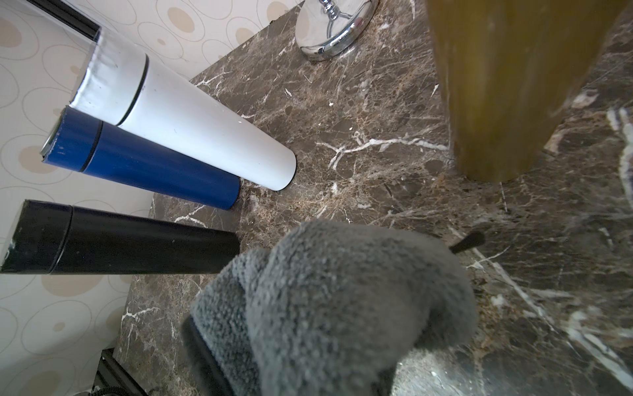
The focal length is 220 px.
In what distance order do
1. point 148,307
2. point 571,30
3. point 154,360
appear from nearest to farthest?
1. point 571,30
2. point 154,360
3. point 148,307

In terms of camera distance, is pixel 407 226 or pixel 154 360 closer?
pixel 407 226

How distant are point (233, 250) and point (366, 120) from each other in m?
0.27

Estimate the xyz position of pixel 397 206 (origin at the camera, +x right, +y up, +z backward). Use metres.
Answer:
(0.087, -0.010, -0.233)

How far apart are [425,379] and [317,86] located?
13.98 inches

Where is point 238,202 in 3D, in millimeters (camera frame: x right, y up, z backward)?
(-135, -10, -388)

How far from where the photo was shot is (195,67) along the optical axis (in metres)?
0.67

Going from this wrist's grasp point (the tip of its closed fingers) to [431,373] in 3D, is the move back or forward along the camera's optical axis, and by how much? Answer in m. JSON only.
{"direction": "forward", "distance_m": 0.089}

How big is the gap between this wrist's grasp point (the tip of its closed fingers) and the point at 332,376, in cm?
5.3

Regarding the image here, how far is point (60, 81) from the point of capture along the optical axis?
52.6 centimetres

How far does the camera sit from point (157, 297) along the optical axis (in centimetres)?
46.9

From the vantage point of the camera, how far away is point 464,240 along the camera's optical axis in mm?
194

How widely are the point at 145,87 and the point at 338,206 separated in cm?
21.1

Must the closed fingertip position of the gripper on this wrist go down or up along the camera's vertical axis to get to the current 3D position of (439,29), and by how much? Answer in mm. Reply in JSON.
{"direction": "up", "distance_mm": 115}

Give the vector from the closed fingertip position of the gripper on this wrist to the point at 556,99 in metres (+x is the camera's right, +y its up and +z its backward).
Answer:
(0.114, 0.094, -0.009)

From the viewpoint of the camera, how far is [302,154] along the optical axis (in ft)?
1.08

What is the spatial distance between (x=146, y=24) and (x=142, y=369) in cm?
73.8

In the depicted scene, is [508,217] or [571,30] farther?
[508,217]

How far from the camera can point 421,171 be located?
0.747 feet

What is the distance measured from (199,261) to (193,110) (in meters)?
0.19

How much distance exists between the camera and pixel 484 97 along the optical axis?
0.354 ft

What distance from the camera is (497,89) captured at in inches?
3.95

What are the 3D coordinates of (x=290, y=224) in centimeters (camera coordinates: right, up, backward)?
(-3.5, -3.7, -31.0)

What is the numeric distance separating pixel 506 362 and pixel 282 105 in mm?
396

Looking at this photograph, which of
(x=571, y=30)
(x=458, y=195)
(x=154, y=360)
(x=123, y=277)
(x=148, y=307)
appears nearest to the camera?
(x=571, y=30)

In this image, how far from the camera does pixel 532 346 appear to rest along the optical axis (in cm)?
15.6

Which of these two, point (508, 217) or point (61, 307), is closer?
point (508, 217)
